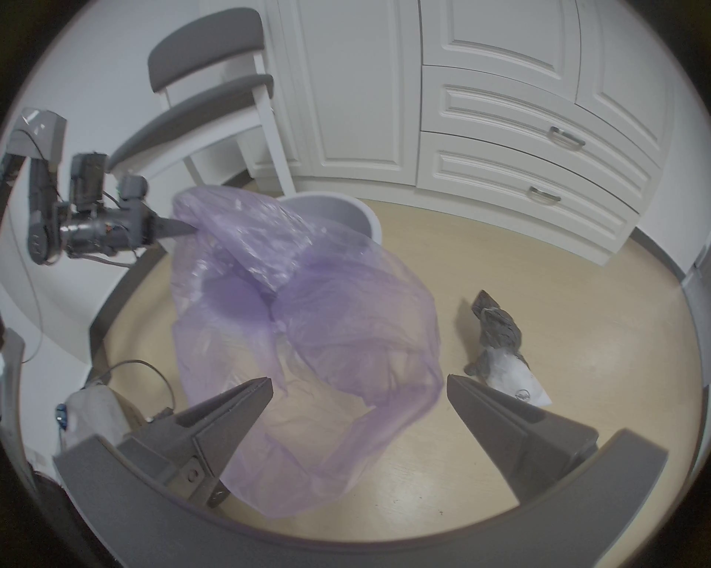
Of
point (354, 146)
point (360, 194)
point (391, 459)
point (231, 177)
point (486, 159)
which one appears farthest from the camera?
point (231, 177)

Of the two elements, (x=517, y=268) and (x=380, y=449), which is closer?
(x=380, y=449)

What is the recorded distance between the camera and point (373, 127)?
47.2 centimetres

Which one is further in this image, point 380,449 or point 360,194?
point 360,194

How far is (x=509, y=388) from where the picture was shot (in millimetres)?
228

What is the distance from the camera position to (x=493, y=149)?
37.6 cm

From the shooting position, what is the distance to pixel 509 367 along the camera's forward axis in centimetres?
24.2

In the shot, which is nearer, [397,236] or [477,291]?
[477,291]

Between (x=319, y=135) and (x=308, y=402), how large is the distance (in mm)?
766

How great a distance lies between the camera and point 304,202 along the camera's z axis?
0.904 ft

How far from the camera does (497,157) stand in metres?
0.386

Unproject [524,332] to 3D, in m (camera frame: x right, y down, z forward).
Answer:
(0.375, 0.104, 0.332)

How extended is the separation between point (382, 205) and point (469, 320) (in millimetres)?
503

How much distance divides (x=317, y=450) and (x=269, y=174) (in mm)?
991

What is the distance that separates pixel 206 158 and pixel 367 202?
34.54 inches

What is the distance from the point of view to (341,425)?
10.96 inches

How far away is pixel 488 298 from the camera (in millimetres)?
307

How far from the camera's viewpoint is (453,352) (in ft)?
1.100

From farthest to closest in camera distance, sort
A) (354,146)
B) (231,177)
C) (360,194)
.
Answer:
1. (231,177)
2. (360,194)
3. (354,146)

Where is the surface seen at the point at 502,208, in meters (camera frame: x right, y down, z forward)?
(0.468, -0.245, 0.493)

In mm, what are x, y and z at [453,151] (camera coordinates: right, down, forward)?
(276, -375, 435)

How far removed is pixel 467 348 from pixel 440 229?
1.236 ft

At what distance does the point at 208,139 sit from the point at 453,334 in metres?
0.608
